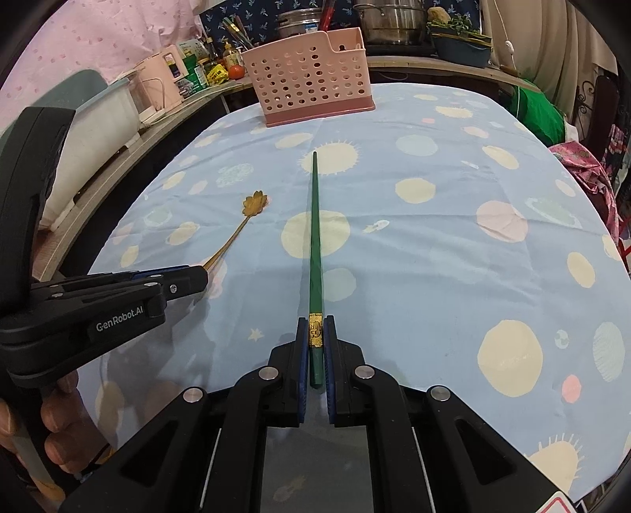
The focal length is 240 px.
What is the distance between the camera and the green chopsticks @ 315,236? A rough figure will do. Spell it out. seventeen centimetres
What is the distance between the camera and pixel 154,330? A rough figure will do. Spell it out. sixteen centimetres
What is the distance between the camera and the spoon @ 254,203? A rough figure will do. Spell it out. twenty-two centimetres
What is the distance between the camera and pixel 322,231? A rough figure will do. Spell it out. eighteen centimetres
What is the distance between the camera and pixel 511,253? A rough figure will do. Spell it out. thirteen centimetres
